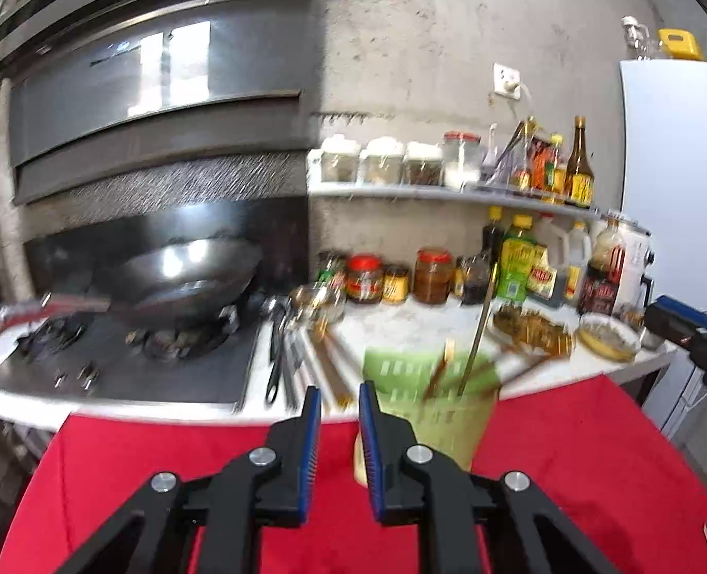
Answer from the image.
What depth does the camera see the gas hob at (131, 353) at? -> 51.0 cm
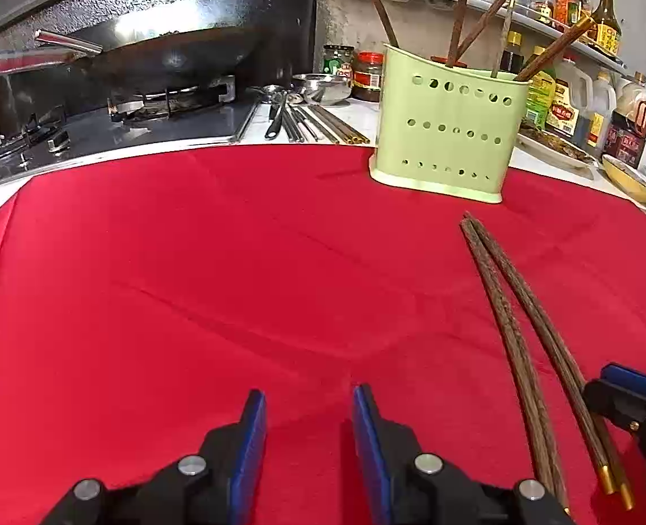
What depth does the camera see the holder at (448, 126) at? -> 29.3 cm
